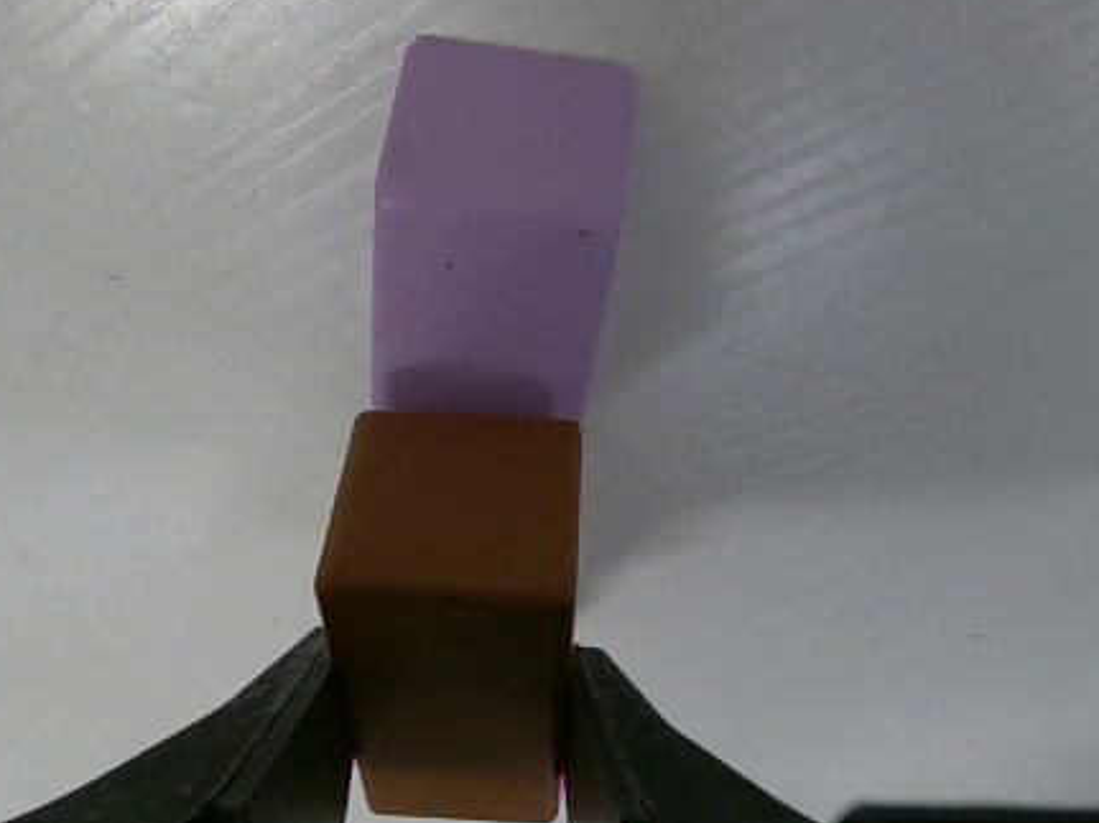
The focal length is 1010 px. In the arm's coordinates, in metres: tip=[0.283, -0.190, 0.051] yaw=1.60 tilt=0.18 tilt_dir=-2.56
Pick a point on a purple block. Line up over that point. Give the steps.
Purple block: at (506, 146)
Spot straight below the gripper: (456, 656)
Error right in the image ≈ 0.005 m
Error up in the image ≈ 0.068 m
Image right, in the arm's axes = (cos(yaw), sin(yaw)) = (cos(1.60), sin(1.60)) = (-0.029, 1.000)
Image up, in the arm's axes = (-sin(yaw), cos(yaw)) = (-1.000, -0.029)
Move = error right · image right + error up · image up = 0.005 · (-0.029, 1.000) + 0.068 · (-1.000, -0.029) = (-0.068, 0.003) m
Target = tip + move = (0.283, -0.190) + (-0.068, 0.003) = (0.215, -0.187) m
Distance to move = √((-0.068)² + 0.003²) = 0.068 m
Lined up before moving (within 0.02 m)? 0.068 ≥ 0.02, so no
